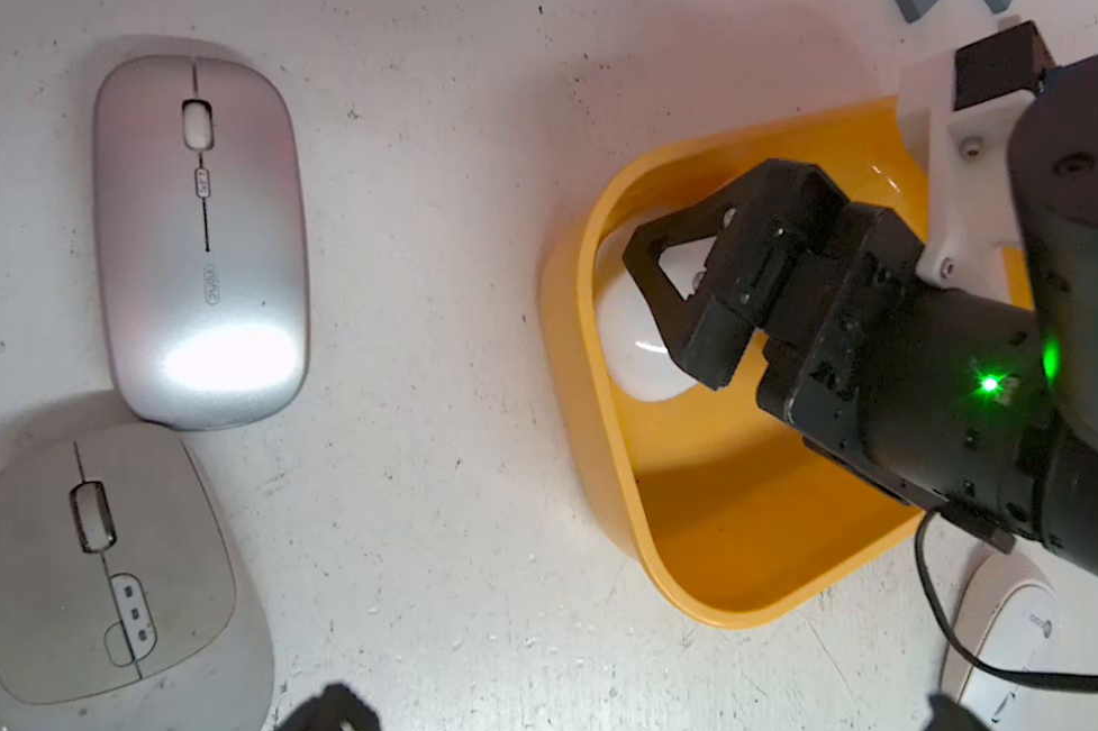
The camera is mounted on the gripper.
In the real world, how long is the grey mouse seen at (194, 142)? I make the grey mouse seen at (194, 142) about 110 mm.
From where this photo was taken, how far away is the white mouse seen at (120, 619)? Somewhere near 204 mm.
Need depth of the grey mouse seen at (194, 142) from the camera. About 231 mm.
